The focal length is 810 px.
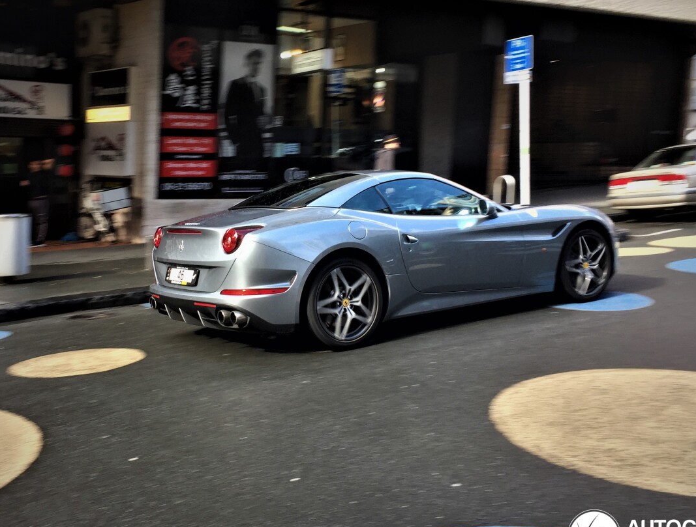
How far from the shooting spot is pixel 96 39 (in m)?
15.2

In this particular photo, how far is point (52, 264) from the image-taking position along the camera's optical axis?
1218 centimetres

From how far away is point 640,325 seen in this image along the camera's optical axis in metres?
6.90

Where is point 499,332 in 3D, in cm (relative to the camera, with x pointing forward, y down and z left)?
(685, 58, -128)

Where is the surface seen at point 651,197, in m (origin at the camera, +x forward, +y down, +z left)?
(15.41, -1.25, -5.78)

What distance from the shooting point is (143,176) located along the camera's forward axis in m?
14.6

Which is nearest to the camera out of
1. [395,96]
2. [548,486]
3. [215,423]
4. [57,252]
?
[548,486]

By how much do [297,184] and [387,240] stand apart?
1240 mm

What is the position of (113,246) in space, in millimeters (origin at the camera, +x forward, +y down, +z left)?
(14307, -299, 4117)

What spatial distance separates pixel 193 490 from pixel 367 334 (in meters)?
2.94

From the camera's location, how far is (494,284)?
24.0ft

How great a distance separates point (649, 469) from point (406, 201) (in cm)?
370

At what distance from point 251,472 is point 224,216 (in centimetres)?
323

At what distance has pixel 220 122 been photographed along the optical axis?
15.0 m

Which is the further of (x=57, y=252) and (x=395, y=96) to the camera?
(x=395, y=96)

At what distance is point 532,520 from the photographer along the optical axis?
3337 millimetres

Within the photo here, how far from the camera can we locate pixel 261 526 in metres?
3.37

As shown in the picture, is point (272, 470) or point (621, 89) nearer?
point (272, 470)

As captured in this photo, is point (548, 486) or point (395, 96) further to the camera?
point (395, 96)

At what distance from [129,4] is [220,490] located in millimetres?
12997

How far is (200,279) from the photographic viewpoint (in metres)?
6.34

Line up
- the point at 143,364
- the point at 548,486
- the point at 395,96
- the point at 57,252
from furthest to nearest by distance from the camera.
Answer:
the point at 395,96 > the point at 57,252 > the point at 143,364 > the point at 548,486

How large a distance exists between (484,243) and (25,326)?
15.3ft
